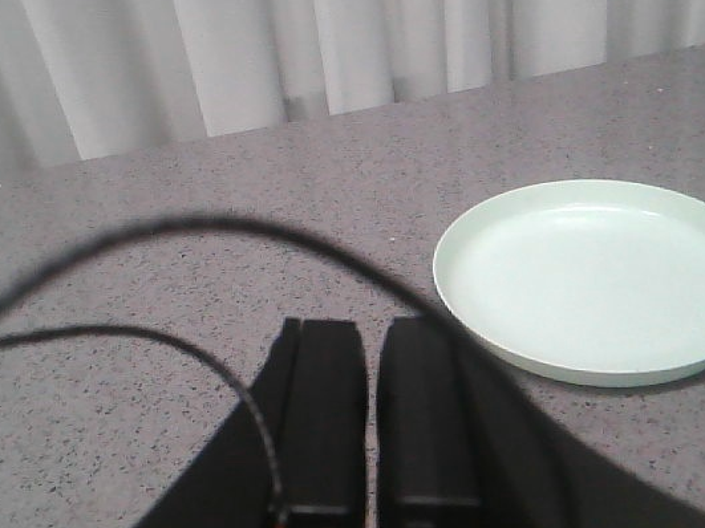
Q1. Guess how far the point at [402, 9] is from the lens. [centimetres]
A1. 65.8

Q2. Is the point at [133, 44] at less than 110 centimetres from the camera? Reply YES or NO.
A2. YES.

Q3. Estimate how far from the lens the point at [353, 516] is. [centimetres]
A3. 7.6

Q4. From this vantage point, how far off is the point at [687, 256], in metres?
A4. 0.387

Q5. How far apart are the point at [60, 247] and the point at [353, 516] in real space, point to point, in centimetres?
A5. 51.0

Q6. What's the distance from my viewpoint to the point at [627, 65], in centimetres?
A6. 66.1

